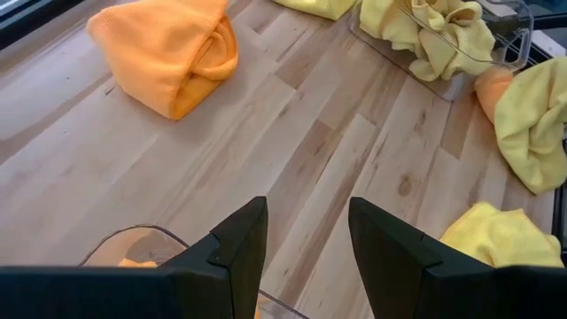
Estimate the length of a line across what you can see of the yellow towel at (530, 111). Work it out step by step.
Actual size ≈ 18.9 cm
Edge pixels: (530, 68), (530, 190)
Apparent size = 190 − 68 = 122 px
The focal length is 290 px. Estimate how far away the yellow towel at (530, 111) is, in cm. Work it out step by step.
Distance = focal length × actual size ÷ apparent size = 290 × 18.9 ÷ 122 = 44.9 cm
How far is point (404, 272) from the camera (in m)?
0.066
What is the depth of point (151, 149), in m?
0.311
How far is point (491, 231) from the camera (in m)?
0.353
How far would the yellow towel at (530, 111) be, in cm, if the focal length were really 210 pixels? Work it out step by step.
Distance = focal length × actual size ÷ apparent size = 210 × 18.9 ÷ 122 = 32.5 cm
